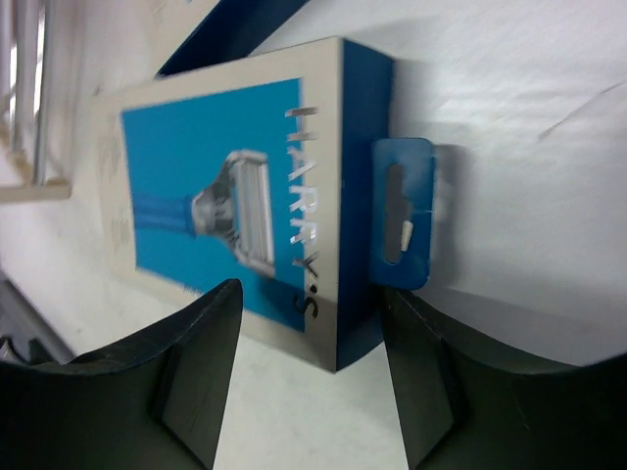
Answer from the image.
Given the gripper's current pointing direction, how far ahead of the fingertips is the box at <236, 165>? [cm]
3.4 cm
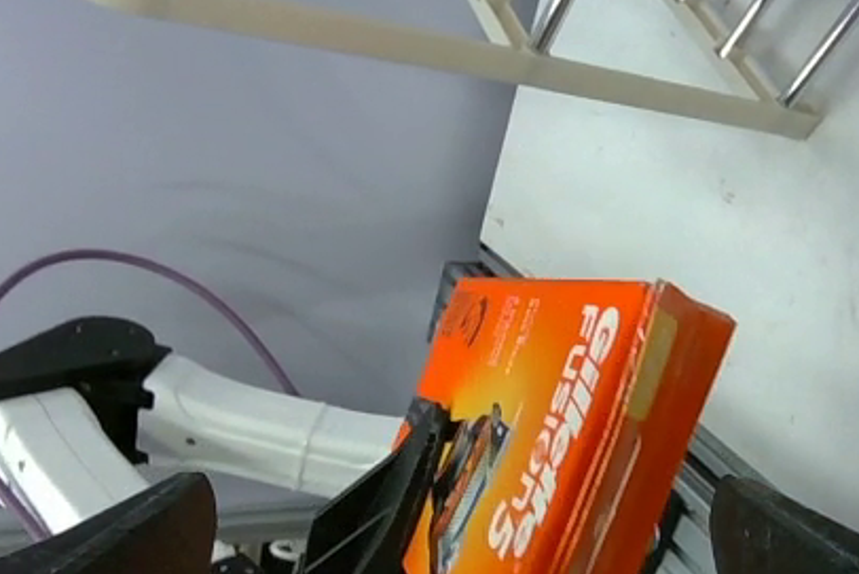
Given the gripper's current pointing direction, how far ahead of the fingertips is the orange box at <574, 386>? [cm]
3.3 cm
